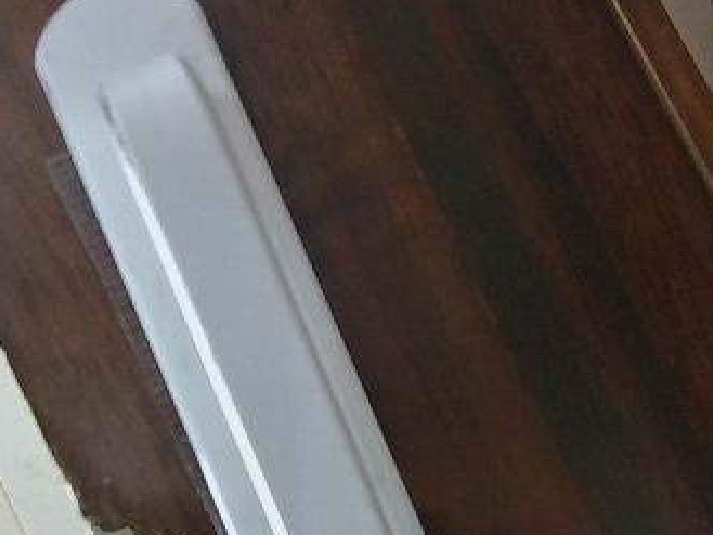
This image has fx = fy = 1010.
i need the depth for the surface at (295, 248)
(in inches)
Approximately 5.8 in.
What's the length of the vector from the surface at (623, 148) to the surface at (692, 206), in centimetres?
roughly 2.6 cm
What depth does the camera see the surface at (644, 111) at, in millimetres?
Roughly 300 mm from the viewpoint.
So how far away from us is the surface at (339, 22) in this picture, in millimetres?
168 mm or so.
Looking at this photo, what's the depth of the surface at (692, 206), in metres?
Estimated at 0.297 m.
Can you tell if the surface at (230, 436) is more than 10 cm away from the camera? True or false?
true
